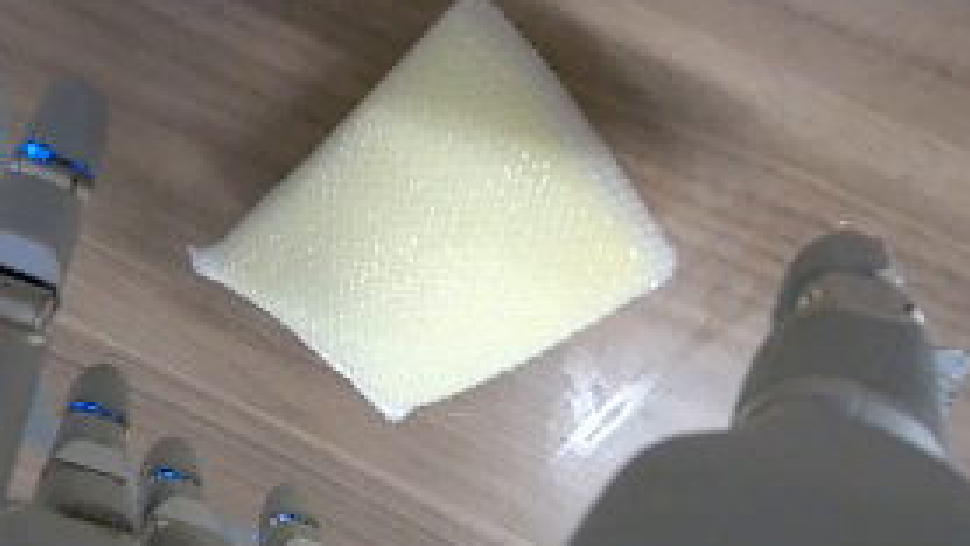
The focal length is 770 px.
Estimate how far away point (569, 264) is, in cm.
17.9
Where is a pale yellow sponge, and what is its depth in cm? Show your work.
Pixel: (446, 257)
Endpoints: (337, 131), (545, 348)
Size in the image = sqrt((545 - 337)^2 + (348 - 131)^2) = 301 px
True size: about 7.1 cm
Distance = focal length * true size / size in the image = 770 * 7.1 / 301 = 18.2 cm
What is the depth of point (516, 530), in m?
0.27
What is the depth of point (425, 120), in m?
0.17
